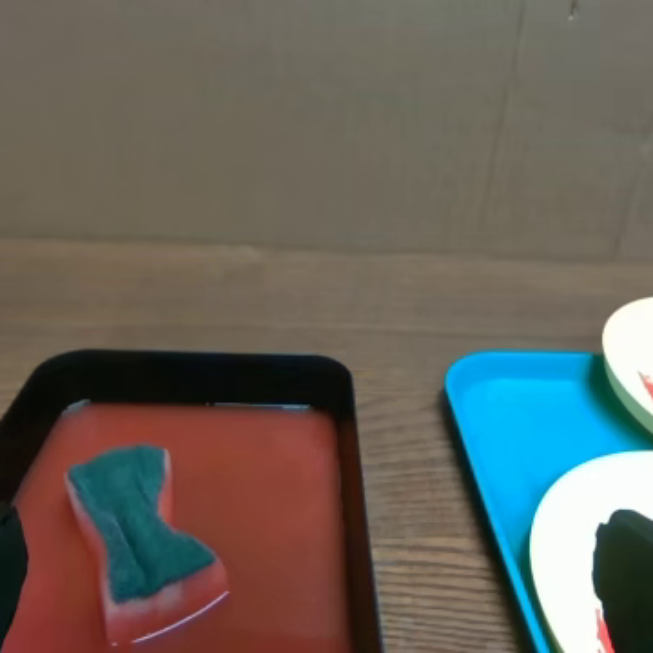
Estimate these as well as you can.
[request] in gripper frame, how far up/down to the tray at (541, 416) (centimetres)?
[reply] The gripper should go 14.9 centimetres down.
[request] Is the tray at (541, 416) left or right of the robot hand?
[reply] My answer: right.
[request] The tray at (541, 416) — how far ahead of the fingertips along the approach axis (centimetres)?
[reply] 25.0 centimetres.
